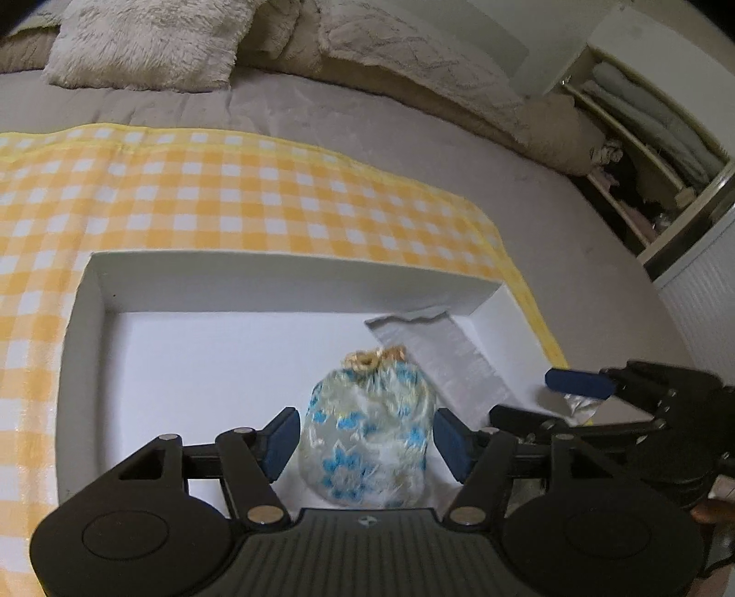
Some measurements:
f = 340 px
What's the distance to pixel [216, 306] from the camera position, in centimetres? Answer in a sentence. Measured from the camera, pixel [216, 306] is 20.1 centimetres away.
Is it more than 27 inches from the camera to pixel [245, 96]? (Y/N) N
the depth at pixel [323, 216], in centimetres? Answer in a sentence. The depth of pixel [323, 216] is 30.9 centimetres.
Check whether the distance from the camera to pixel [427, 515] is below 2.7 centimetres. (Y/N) N
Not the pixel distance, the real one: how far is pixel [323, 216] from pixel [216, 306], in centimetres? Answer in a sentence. A string stretched from pixel [323, 216] to pixel [216, 306] would measure 15.3 centimetres.
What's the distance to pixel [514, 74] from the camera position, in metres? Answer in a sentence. Pixel [514, 74] sits 0.982 metres from the camera.
